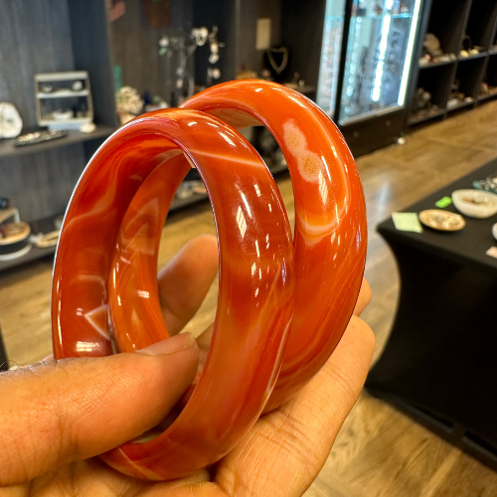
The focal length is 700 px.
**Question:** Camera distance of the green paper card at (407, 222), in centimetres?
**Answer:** approximately 155.9 centimetres

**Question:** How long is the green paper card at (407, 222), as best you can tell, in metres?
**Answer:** approximately 0.070 metres

